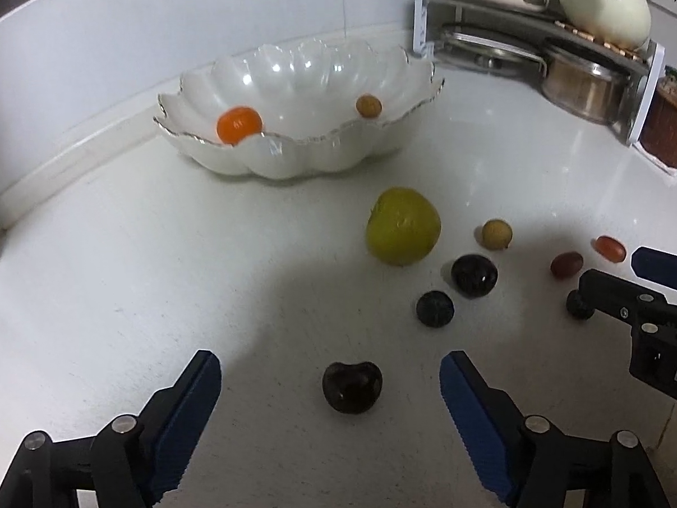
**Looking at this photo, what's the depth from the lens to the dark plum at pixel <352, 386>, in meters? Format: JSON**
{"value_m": 0.151}

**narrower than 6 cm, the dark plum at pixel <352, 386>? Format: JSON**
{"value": true}

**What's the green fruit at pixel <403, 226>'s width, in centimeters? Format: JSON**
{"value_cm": 4.4}

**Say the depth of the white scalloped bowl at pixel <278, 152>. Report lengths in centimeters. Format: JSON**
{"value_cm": 22.2}

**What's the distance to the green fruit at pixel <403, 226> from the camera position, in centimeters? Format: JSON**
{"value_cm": 19.4}

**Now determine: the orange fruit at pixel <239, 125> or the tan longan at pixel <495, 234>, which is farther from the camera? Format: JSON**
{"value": "orange fruit"}

